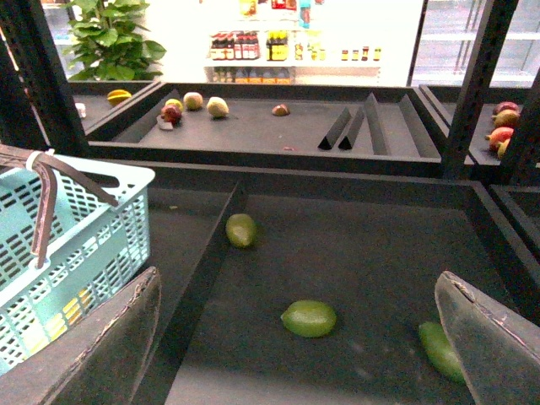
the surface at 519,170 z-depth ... 79.9 centimetres.
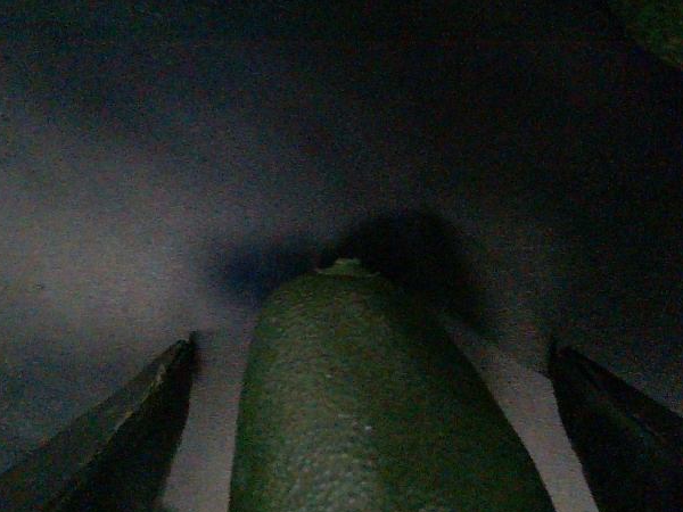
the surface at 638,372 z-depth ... 10.3 centimetres.
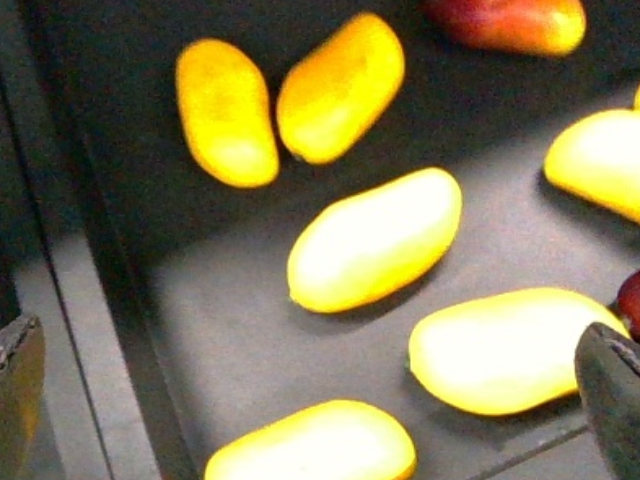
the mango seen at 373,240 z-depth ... 39.3 centimetres.
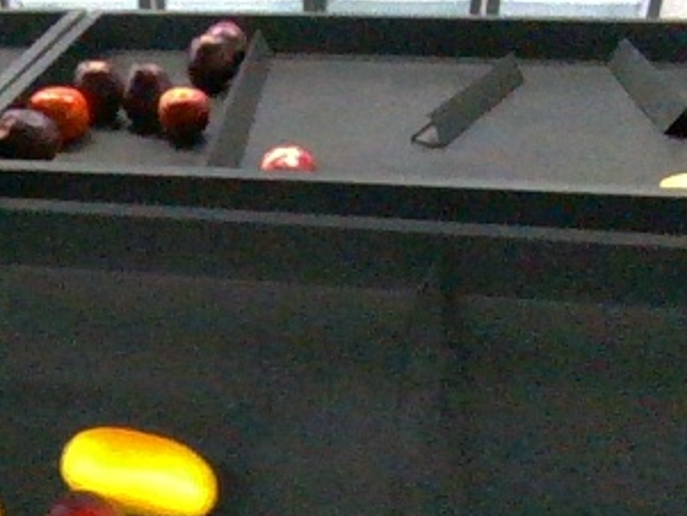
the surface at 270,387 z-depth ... 79.7 centimetres.
